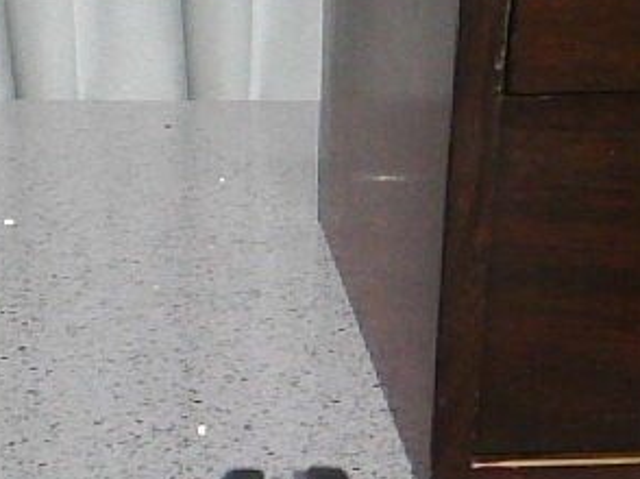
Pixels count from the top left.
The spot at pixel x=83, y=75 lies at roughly 74 cm from the camera.
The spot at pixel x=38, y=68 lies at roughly 75 cm from the camera.
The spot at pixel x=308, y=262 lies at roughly 47 cm from the camera.
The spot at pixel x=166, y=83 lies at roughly 75 cm from the camera.
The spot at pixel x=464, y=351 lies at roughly 28 cm from the camera.
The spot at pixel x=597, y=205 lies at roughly 27 cm from the camera.
